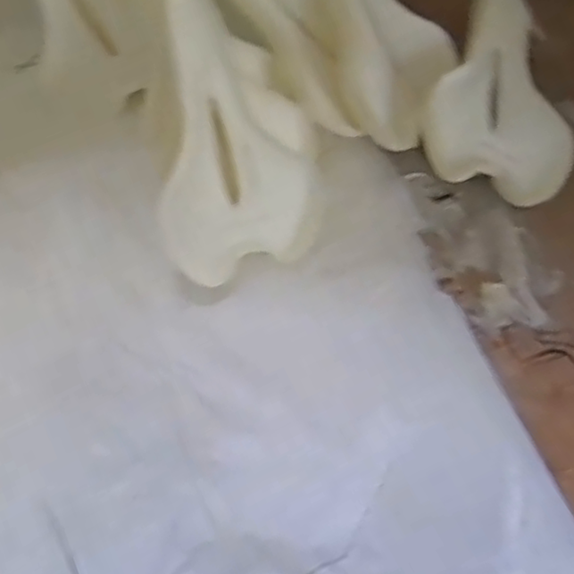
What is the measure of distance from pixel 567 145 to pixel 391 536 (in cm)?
41.2

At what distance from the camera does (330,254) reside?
0.666m

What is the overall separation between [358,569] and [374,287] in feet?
0.786

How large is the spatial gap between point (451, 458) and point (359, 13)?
430 mm

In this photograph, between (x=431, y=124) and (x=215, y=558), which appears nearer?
(x=215, y=558)

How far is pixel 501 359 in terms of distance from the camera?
66.7 centimetres

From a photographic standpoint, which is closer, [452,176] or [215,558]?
[215,558]

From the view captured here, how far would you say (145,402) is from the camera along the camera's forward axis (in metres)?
0.635

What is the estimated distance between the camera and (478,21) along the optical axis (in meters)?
0.734

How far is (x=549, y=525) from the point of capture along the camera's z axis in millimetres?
620

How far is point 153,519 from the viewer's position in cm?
60.1

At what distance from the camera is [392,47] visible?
0.682 metres

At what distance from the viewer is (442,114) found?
0.679 meters

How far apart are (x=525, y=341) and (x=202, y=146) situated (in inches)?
13.89

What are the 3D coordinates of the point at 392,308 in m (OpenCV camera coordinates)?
(0.097, 0.016, 0.662)

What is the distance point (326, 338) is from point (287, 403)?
0.225 feet

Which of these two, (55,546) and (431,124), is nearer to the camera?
(55,546)

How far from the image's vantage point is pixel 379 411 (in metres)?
0.636

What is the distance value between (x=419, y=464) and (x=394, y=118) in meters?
0.323

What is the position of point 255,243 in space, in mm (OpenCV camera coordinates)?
(-32, -45, 648)

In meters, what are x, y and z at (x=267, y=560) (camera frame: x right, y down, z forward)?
(-0.020, 0.218, 0.593)
